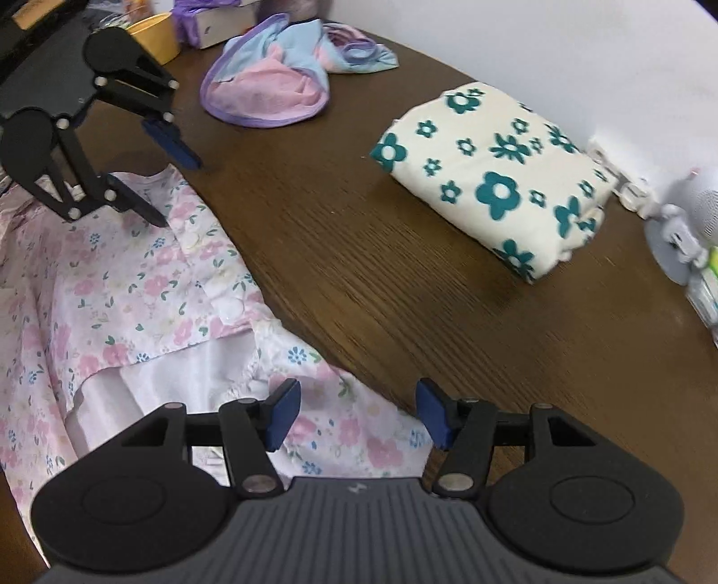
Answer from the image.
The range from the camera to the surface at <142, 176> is 0.229 meters.
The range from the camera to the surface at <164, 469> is 0.053 meters.
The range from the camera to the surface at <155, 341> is 0.174 meters.
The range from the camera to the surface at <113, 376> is 0.158 meters.
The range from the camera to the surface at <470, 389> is 0.182 meters.
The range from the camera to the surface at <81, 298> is 0.170 meters.
